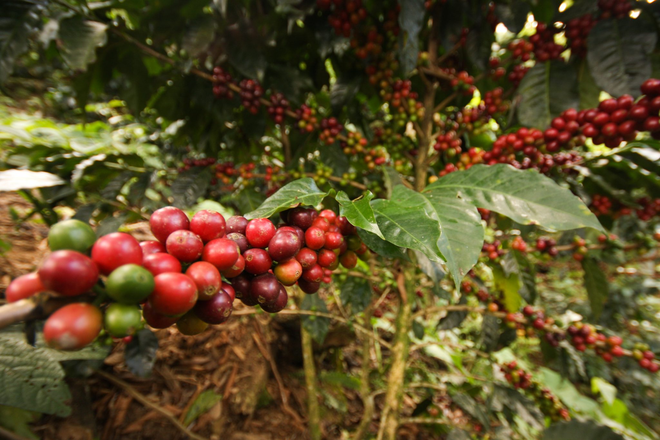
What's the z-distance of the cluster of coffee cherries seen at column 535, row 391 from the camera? about 584 mm
